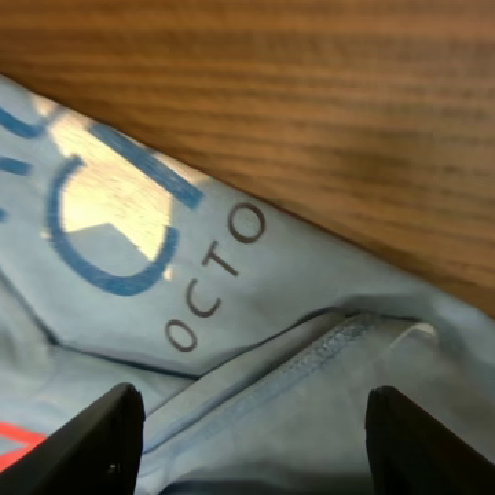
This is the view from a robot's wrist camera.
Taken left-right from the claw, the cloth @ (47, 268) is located 83 mm to the left.
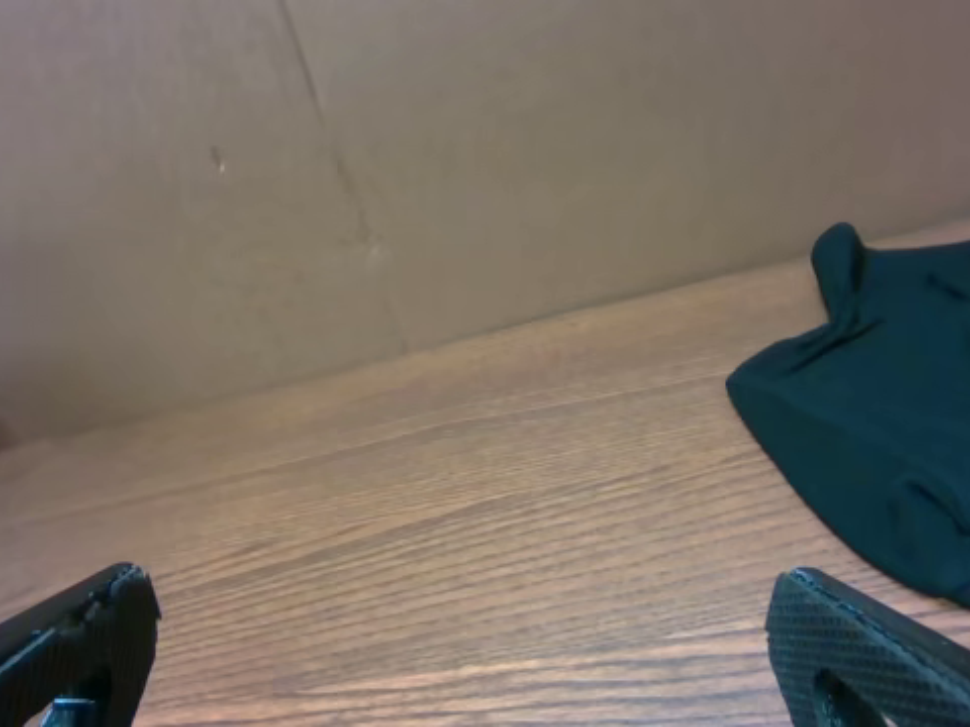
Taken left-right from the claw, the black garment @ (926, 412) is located 251 mm to the right.
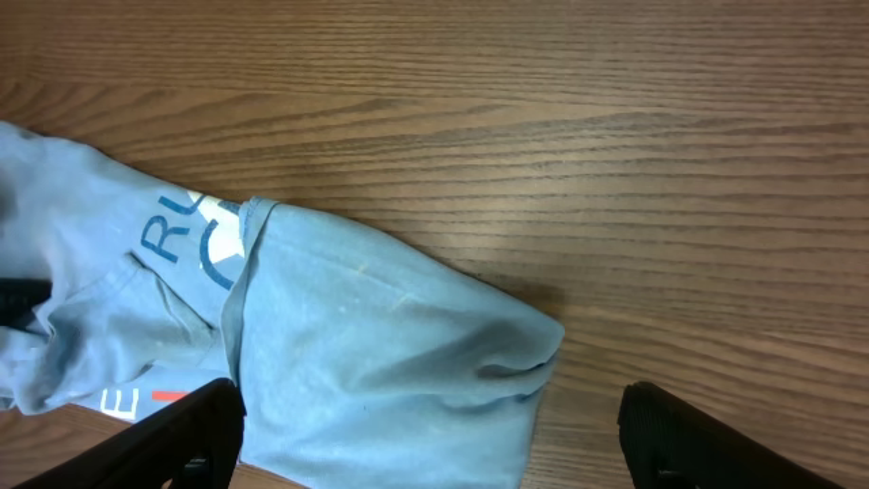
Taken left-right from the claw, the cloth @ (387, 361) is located 27 mm to the left.
